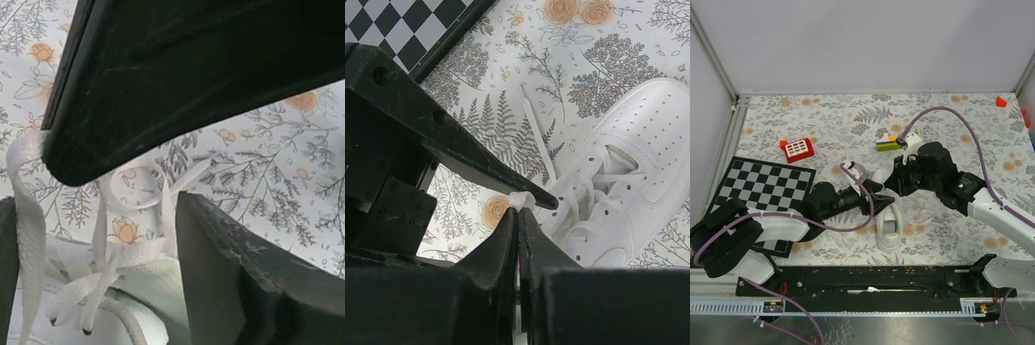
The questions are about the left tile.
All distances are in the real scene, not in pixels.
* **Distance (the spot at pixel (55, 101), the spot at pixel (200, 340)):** 6.3cm
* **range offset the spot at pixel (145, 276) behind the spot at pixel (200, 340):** 7.7cm
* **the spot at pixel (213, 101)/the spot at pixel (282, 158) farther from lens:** The spot at pixel (282, 158)
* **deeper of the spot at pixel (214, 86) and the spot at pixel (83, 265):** The spot at pixel (83, 265)
